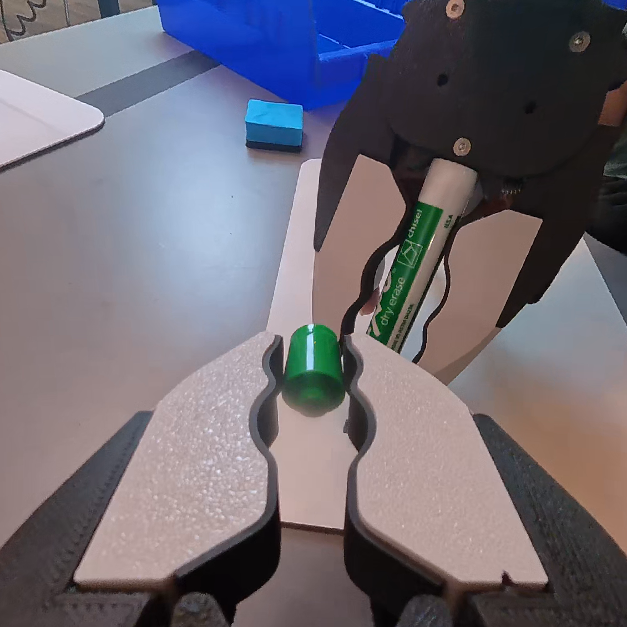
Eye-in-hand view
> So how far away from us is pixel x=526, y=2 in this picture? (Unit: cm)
15.3 centimeters
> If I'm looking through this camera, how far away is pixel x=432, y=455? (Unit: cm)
8.2 centimeters
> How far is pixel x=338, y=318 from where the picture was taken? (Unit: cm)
19.0 centimeters
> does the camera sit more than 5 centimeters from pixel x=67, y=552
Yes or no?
yes
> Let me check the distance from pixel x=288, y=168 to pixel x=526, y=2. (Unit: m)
0.260 meters
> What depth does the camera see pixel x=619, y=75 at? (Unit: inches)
5.9 inches
